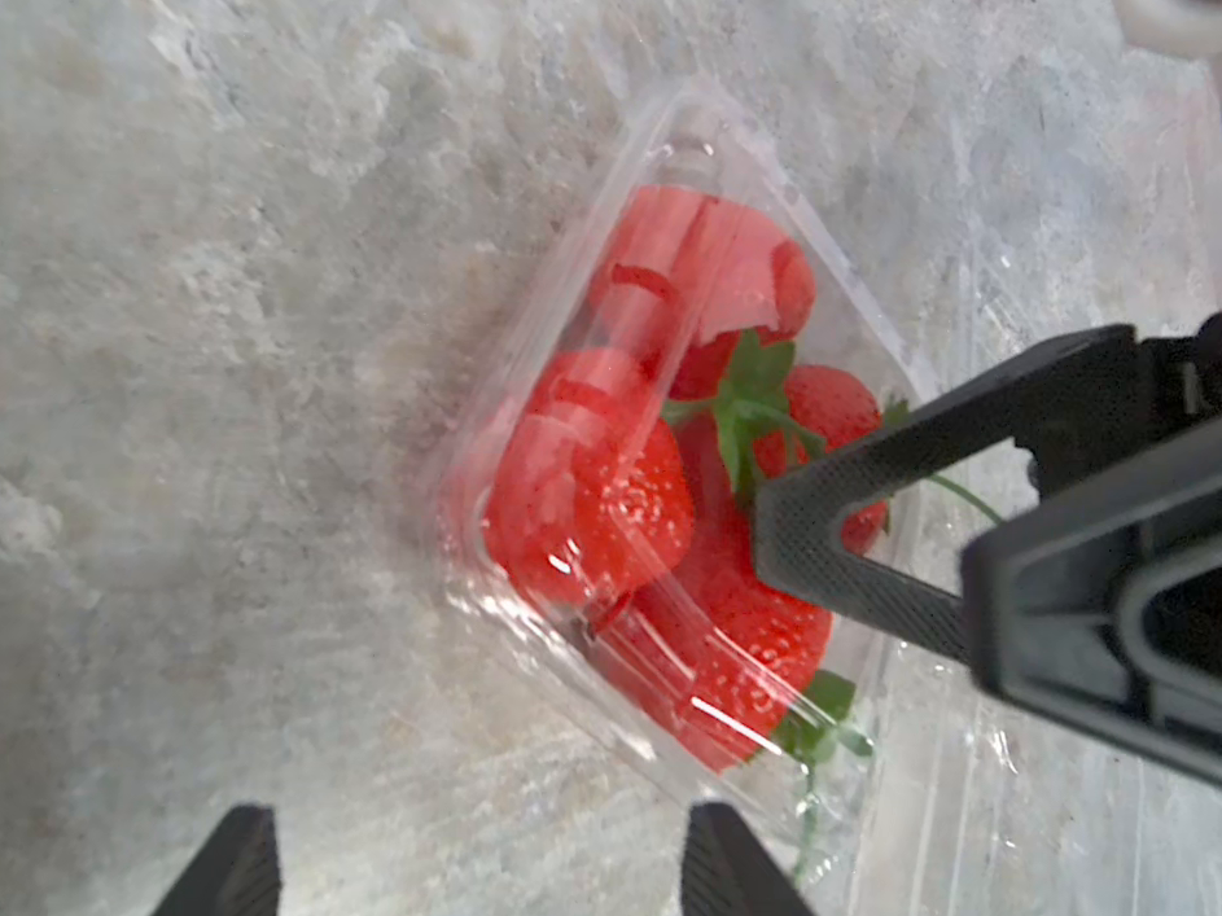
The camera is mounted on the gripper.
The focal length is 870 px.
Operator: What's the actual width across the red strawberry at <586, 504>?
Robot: Probably around 3 centimeters.
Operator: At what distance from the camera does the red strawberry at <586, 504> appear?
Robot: It's 14 centimeters away.
